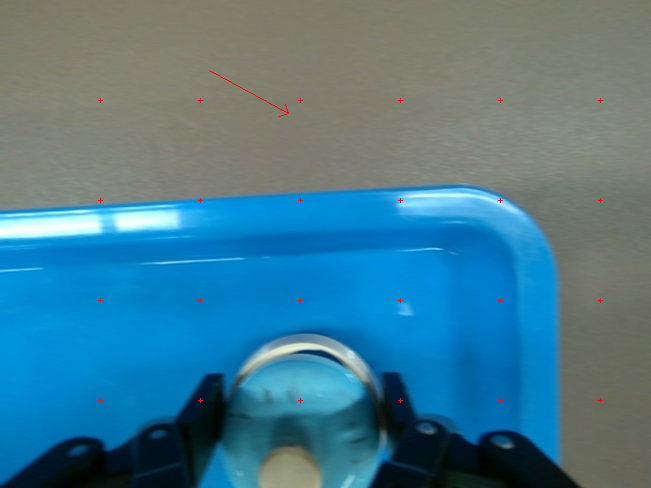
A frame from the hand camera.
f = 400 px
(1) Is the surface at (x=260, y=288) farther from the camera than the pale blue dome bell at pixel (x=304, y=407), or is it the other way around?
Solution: surface at (x=260, y=288)
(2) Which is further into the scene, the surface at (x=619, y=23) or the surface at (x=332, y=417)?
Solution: surface at (x=619, y=23)
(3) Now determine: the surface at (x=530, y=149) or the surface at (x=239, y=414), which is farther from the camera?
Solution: surface at (x=530, y=149)
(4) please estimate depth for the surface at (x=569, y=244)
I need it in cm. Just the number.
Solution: 16.8
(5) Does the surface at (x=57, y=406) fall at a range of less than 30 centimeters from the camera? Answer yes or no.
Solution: Yes.
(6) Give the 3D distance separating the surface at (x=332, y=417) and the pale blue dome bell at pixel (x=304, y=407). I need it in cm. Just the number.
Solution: 1.0
